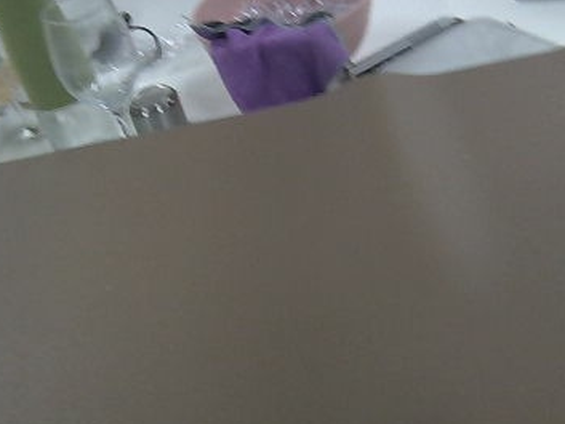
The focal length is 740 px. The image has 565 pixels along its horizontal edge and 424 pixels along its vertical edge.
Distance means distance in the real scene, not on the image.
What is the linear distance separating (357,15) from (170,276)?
1.242 ft

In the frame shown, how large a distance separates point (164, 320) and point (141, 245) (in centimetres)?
7.9

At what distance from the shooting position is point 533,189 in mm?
479

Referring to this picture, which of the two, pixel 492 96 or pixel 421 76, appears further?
pixel 421 76

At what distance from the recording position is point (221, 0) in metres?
0.851

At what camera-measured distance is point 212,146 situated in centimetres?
59.7

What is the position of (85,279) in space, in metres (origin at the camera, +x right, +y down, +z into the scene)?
(-0.137, 0.047, 0.513)

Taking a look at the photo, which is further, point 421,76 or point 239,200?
point 421,76

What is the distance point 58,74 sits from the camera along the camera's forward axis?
667mm

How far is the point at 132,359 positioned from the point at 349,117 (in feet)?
0.831

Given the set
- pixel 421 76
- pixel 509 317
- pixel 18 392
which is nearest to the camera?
pixel 509 317

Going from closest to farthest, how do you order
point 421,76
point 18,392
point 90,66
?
point 18,392 < point 421,76 < point 90,66

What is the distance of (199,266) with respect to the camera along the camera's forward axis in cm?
49.6

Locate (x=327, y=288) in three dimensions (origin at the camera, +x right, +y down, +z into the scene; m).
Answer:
(0.027, 0.047, 0.456)

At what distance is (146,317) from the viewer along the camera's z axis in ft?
1.546

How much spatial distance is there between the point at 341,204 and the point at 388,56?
31.8 centimetres

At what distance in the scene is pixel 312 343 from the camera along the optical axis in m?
0.428

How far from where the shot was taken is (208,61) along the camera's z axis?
92.3cm

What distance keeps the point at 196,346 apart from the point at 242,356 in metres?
0.032

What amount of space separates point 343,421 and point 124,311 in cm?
17.2

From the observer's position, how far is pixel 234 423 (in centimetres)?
39.8

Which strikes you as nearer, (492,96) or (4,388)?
(4,388)

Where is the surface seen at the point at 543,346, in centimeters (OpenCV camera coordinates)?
(13.6, 7.0, 39.2)
